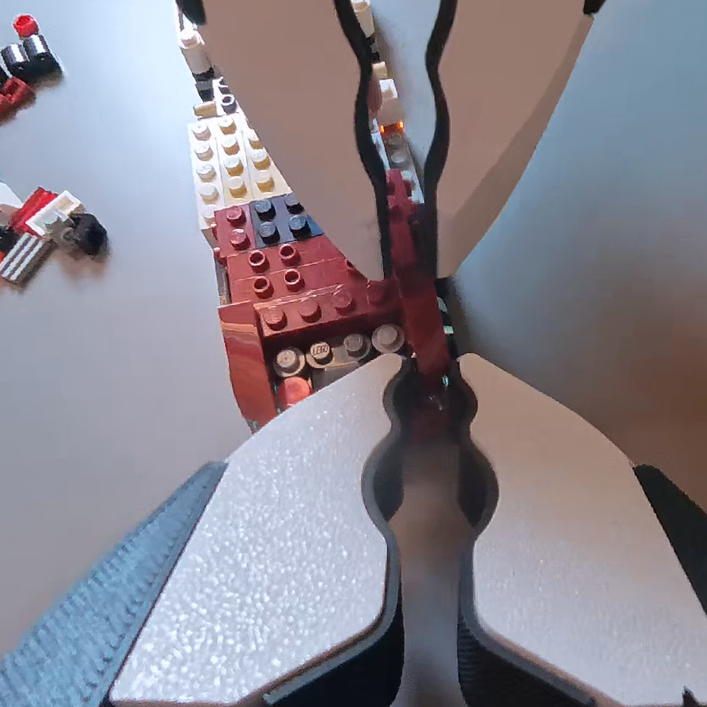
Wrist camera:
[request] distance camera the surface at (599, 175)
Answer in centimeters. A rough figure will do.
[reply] Approximately 20 centimeters.
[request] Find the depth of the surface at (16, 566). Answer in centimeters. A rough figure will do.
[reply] Approximately 17 centimeters.
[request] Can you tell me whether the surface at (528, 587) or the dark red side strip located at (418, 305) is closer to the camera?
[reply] The surface at (528, 587).
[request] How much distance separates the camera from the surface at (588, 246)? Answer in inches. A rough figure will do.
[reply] Approximately 7 inches.
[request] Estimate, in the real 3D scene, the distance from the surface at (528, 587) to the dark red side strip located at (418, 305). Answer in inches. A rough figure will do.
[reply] Approximately 3 inches.
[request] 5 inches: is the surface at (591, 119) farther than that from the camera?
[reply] Yep.
